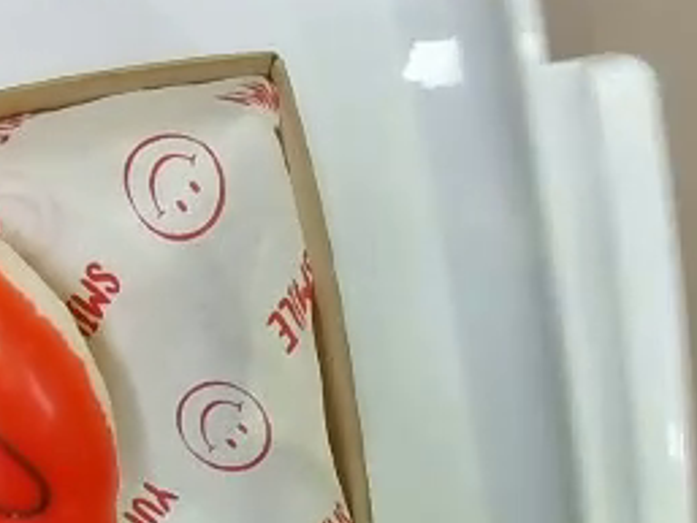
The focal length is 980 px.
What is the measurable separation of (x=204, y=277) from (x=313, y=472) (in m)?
0.041

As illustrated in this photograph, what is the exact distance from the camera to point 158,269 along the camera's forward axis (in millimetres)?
164

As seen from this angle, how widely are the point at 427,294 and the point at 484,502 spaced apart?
1.60 inches

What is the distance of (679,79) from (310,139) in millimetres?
68

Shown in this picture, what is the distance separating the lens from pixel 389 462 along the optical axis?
17.2 cm

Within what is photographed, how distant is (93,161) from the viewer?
15.9cm

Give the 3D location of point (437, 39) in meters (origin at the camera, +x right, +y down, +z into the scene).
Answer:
(0.014, -0.035, 0.153)

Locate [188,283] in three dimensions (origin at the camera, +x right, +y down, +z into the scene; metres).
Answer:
(-0.027, 0.004, 0.165)

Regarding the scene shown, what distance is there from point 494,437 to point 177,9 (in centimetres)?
9.0

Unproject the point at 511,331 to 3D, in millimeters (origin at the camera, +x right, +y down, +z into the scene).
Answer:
(28, 12, 165)

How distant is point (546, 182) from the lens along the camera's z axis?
0.153 m

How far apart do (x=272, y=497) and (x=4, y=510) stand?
5.0 centimetres

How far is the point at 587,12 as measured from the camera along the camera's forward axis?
0.546 feet

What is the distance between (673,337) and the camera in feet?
0.499

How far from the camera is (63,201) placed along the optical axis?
0.161 meters

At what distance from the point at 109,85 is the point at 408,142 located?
4.9cm

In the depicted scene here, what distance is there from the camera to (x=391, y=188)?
159 mm

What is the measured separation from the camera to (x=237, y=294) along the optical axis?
165 mm
